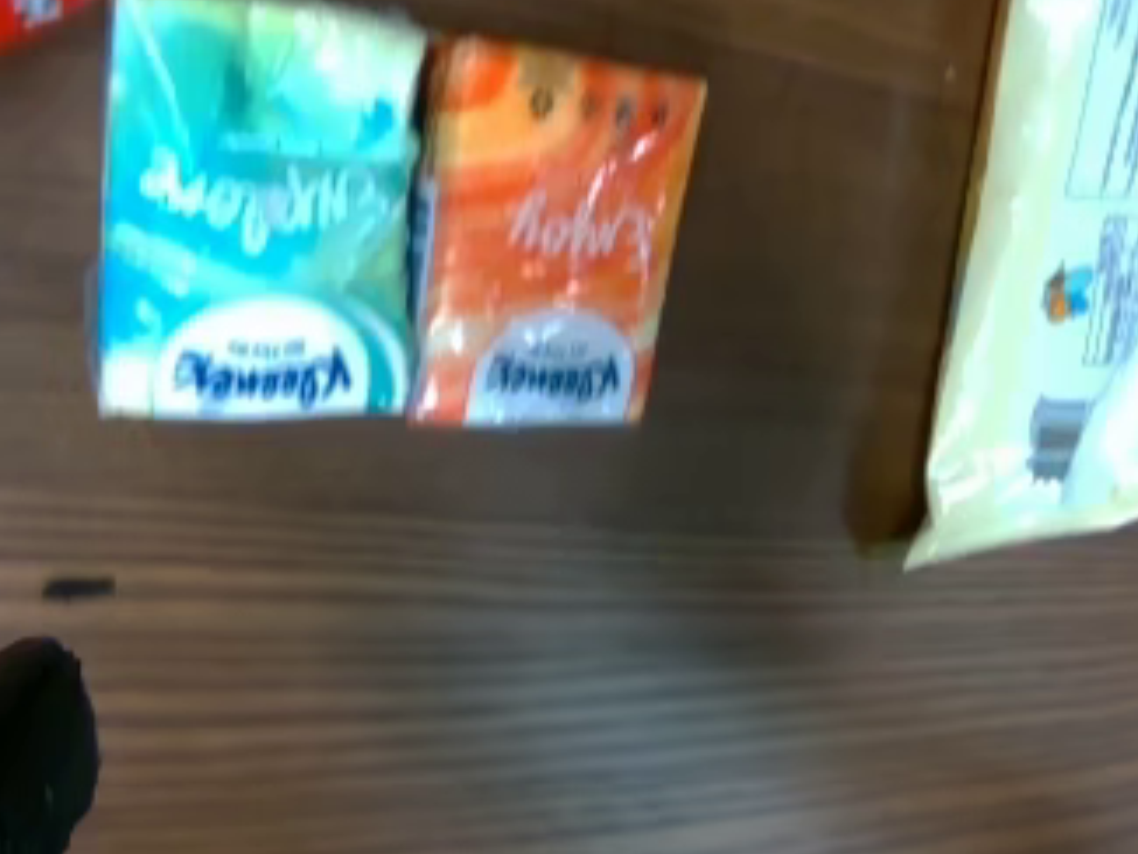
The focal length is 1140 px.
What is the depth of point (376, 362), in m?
0.203
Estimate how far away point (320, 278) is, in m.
0.196
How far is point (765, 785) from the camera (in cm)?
34.4
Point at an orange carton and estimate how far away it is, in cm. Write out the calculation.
Position in the image: (561, 131)
Endpoints: (502, 426), (574, 59)
Size in pixels = √((574 − 502)² + (426 − 59)²) = 374 px
Actual size ≈ 7.4 cm
Depth = focal length × actual size ÷ size in pixels = 1140 × 7.4 ÷ 374 = 22.6 cm
